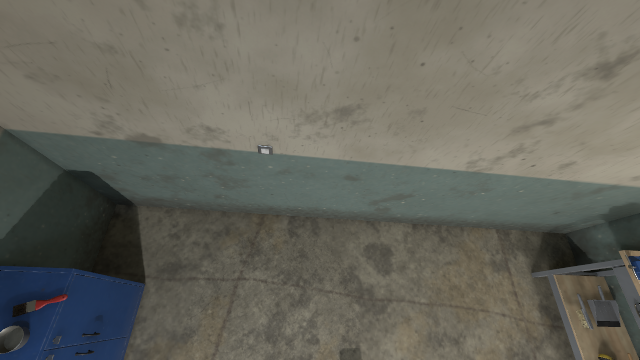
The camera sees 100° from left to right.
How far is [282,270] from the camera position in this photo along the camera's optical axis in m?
2.435

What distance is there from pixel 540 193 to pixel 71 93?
118.03 inches

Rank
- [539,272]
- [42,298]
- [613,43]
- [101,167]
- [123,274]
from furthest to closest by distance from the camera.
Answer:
[539,272], [123,274], [101,167], [42,298], [613,43]

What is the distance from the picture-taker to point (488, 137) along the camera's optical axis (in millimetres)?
1444

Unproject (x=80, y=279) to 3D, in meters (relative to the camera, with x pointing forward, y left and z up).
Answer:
(1.490, 1.329, -0.552)

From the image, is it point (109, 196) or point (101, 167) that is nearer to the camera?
point (101, 167)

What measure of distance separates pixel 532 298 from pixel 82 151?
3.939 meters

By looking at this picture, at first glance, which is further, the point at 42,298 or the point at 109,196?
the point at 109,196

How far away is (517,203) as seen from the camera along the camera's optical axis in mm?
2270

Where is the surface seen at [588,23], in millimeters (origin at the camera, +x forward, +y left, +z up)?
(877, -877, 511)

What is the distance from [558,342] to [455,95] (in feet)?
9.269

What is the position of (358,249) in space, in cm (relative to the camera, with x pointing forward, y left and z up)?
(262.0, -37.6, -67.8)

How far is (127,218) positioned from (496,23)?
293.4 cm

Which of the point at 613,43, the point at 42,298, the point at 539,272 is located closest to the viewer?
the point at 613,43

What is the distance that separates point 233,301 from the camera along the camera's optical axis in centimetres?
227.1

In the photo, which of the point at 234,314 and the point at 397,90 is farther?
the point at 234,314

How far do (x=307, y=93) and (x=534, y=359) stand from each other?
10.053 ft

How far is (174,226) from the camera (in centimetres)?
246.9

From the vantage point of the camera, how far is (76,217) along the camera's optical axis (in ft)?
6.609

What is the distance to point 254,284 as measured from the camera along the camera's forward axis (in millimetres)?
2351

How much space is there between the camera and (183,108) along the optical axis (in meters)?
1.285

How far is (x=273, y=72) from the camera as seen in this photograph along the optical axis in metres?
1.081

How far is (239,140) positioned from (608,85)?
1.702 metres
